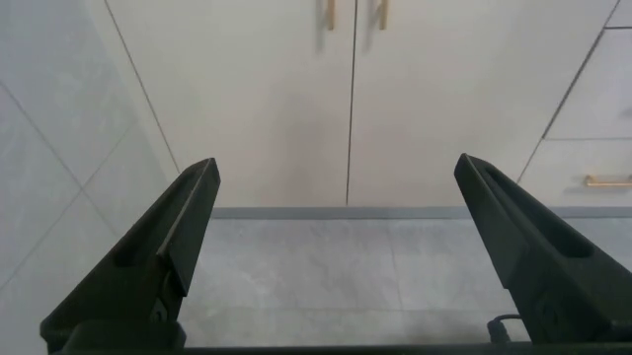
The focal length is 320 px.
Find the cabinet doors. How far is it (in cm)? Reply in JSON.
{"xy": [296, 99], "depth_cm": 56.1}
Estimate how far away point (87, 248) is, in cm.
49.6
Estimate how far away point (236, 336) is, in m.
0.66
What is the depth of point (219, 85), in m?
0.54
